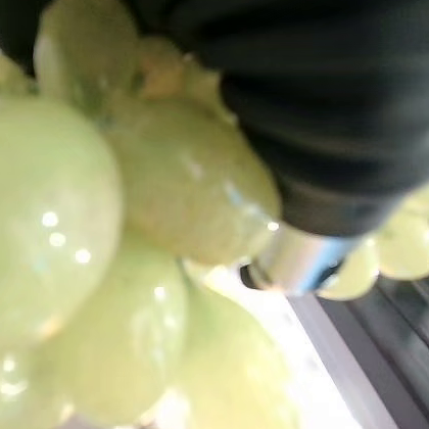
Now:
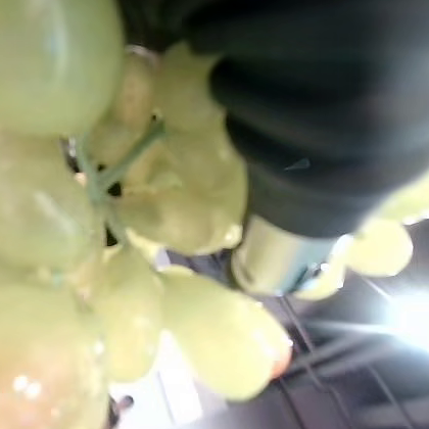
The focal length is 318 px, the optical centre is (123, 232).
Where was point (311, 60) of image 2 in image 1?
moved
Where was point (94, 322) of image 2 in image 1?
moved
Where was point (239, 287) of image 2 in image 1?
on the gripper
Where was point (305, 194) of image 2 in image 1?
on the gripper
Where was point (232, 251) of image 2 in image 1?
on the gripper
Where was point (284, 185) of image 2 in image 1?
on the gripper
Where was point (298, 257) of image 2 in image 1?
on the gripper
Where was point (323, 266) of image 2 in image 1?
on the gripper
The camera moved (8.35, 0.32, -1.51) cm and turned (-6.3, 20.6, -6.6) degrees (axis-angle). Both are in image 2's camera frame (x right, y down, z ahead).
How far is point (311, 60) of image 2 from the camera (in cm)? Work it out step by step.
Same point in image 1: it moved, so can't triangulate
Depth: about 5.3 cm
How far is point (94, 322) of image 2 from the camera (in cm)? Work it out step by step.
Same point in image 1: it moved, so can't triangulate
Depth: about 7.1 cm
